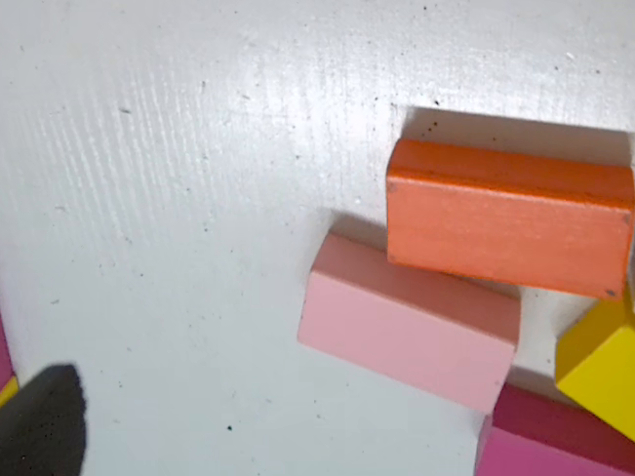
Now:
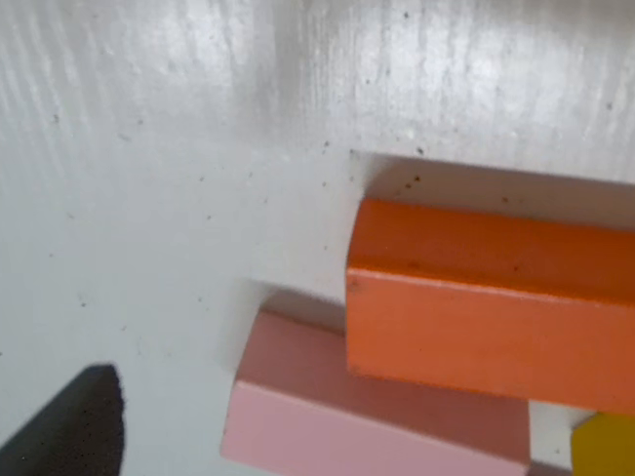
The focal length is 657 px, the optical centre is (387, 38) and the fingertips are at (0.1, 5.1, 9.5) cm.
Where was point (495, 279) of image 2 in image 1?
[491, 183]
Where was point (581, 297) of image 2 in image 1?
[542, 195]
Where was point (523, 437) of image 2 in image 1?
[515, 326]
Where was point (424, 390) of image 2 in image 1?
[443, 278]
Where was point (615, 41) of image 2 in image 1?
[556, 23]
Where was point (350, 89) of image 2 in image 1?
[391, 59]
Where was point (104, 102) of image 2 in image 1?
[235, 71]
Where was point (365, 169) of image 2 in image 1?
[400, 116]
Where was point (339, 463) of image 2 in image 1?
[382, 345]
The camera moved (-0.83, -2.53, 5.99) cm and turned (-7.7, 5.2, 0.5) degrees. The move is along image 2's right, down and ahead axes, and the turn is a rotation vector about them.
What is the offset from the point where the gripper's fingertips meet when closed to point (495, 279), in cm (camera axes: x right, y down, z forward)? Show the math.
In image 1: (491, 183)
Lens distortion: small
Corrected for the turn = (491, 183) rotated by (7.7, -5.2, -0.5) degrees = (430, 91)
Disparity in y = 91 - 279 = -188 px
Pixels from centre = 91 - 38 = 53 px
Depth = (focal length * move down - pixels from centre * move ahead) / disparity = (657 * (-2.53) - 53 * 5.99) / (-188) = (-1662.21 - 317.47) / (-188) = -1979.68 / (-188) = 10.5 cm
Right of the camera: about 1.7 cm
Down from the camera: about 3.6 cm
Offset = (right, down, depth) - fingertips = (1.7, 3.6, 10.5) - (0.1, 5.1, 9.5) = (1.6, -1.5, 1.0) cm
Would closing now pinch that exact spot? no
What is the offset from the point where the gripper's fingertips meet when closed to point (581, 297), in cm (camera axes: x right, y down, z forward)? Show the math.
In image 1: (542, 195)
Lens distortion: small
Corrected for the turn = (542, 195) rotated by (7.7, -5.2, -0.5) degrees = (478, 101)
Disparity in y = 101 - 297 = -196 px
Pixels from centre = 101 - 38 = 63 px
Depth = (focal length * move down - pixels from centre * move ahead) / disparity = (657 * (-2.53) - 63 * 5.99) / (-196) = (-1662.21 - 377.37) / (-196) = -2039.58 / (-196) = 10.4 cm
Right of the camera: about 3.1 cm
Down from the camera: about 3.8 cm
Offset = (right, down, depth) - fingertips = (3.1, 3.8, 10.4) - (0.1, 5.1, 9.5) = (3.0, -1.3, 0.9) cm
Would closing now pinch that exact spot? maybe
